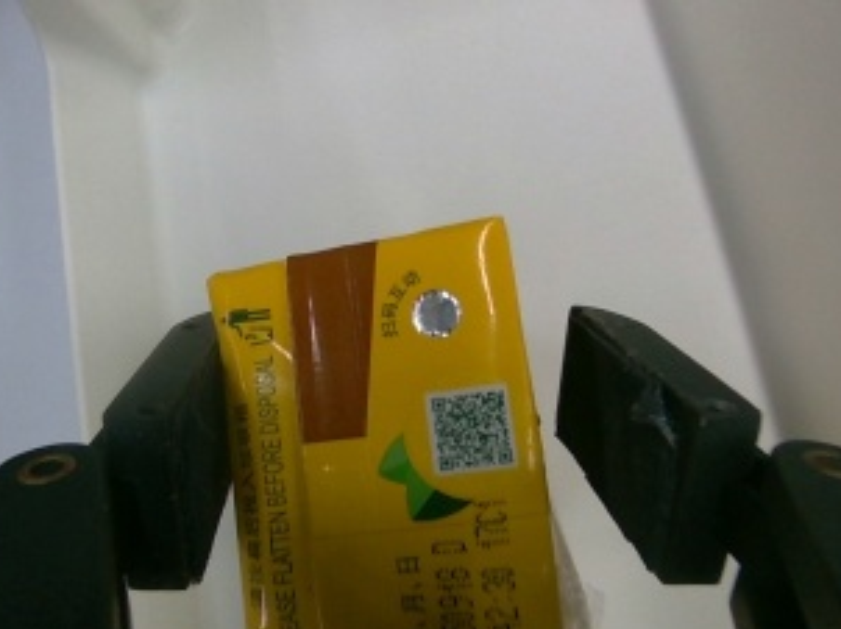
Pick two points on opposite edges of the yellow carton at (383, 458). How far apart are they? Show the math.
Real size ≈ 3.5 cm
Opposite edges: (234, 475), (539, 441)
Apparent size = sqrt((539 - 234)^2 + (475 - 441)^2) = 307 px
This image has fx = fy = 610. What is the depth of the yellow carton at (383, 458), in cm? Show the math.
Distance from the camera = focal length * real size / apparent size = 610 * 3.5 / 307 = 7.0 cm
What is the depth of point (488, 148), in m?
0.185
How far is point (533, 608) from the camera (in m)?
0.067
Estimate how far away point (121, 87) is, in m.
0.202
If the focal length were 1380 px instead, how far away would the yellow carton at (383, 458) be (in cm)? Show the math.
Distance from the camera = focal length * real size / apparent size = 1380 * 3.5 / 307 = 15.7 cm
